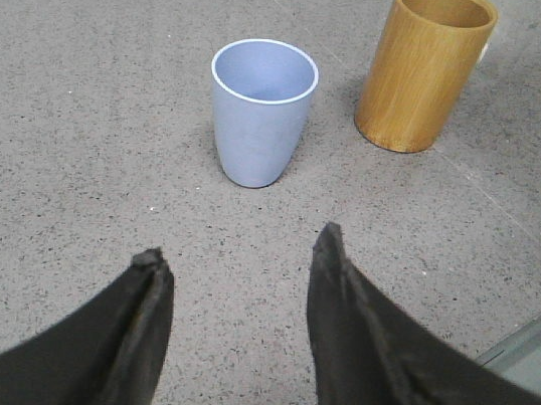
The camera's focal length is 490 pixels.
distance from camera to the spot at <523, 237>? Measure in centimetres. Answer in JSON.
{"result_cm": 42.2}
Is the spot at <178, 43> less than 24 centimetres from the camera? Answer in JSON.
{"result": false}
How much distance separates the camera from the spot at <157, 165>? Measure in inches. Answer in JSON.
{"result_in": 16.8}
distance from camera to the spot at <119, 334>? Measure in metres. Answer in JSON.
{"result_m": 0.081}
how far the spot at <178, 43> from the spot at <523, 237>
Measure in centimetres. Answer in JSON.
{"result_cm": 39.5}
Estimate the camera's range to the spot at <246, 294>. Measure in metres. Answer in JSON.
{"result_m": 0.358}
